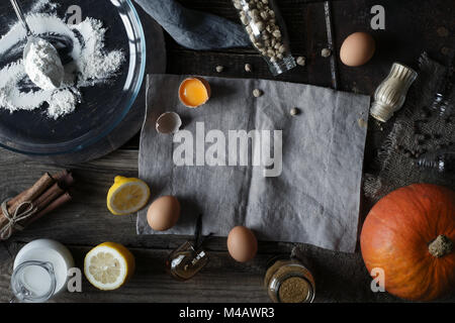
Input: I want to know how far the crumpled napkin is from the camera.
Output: 95.6 centimeters
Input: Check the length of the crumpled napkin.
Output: 32.5 centimeters
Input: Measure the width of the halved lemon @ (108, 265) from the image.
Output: 6.6 centimeters
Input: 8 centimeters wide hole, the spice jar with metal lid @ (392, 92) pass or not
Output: Yes
